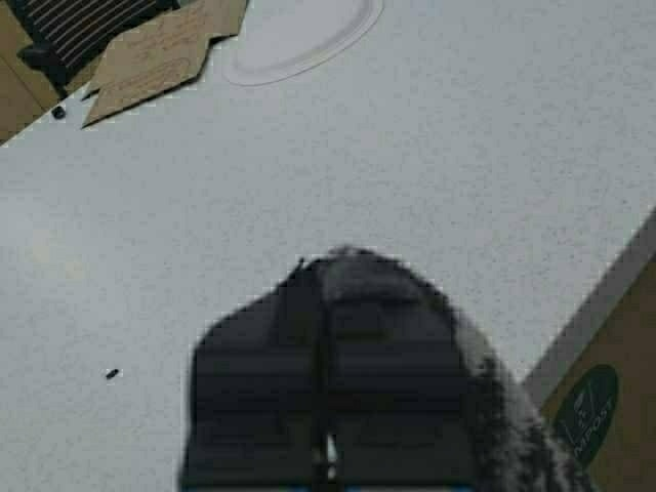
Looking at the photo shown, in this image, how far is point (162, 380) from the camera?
43.2cm

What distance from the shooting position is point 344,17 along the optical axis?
29.80 inches

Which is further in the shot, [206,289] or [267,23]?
[267,23]

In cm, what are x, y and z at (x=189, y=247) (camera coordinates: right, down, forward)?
(-13.4, 1.2, 53.9)

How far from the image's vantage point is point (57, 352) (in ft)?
1.652

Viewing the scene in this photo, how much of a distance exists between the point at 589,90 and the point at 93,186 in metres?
0.504

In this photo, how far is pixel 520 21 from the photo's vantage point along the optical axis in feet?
1.952

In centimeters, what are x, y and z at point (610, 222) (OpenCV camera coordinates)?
(14.5, -0.5, 37.5)

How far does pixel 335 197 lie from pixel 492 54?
19.4 cm

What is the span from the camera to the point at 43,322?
54.2cm

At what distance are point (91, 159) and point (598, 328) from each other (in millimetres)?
605

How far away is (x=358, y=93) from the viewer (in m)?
0.617

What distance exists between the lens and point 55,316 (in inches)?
21.37

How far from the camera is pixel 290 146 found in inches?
23.48

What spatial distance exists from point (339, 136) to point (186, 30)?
0.485 meters

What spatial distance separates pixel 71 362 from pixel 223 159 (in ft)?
0.766

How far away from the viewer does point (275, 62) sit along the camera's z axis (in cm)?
74.9

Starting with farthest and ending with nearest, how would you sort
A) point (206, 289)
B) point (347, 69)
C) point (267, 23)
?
point (267, 23) > point (347, 69) > point (206, 289)

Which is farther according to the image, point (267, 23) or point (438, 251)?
point (267, 23)

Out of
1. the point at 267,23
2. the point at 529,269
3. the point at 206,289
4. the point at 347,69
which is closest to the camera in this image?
the point at 529,269

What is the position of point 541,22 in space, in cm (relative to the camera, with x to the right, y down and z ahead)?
(16.4, -18.4, 57.7)

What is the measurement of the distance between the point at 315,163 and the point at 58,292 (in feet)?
0.808

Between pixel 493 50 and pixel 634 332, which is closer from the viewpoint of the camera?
pixel 634 332
